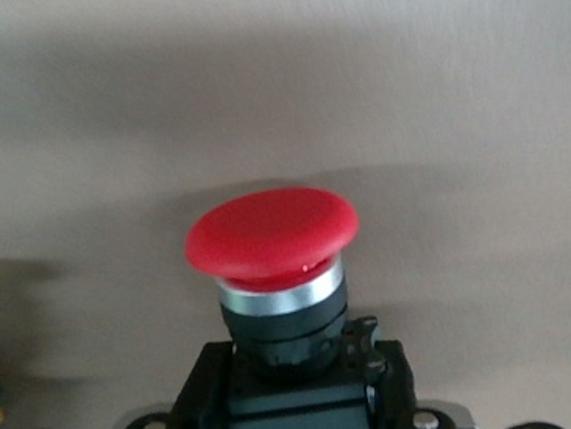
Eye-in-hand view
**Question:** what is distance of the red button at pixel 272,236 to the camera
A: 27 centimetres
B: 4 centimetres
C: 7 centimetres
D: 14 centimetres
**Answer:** D: 14 centimetres

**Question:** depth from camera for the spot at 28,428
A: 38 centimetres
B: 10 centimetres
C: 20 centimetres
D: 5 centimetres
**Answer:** C: 20 centimetres

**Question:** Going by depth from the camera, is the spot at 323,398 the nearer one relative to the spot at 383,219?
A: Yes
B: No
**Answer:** A: Yes

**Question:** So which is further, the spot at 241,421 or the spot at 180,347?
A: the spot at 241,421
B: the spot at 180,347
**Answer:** B: the spot at 180,347

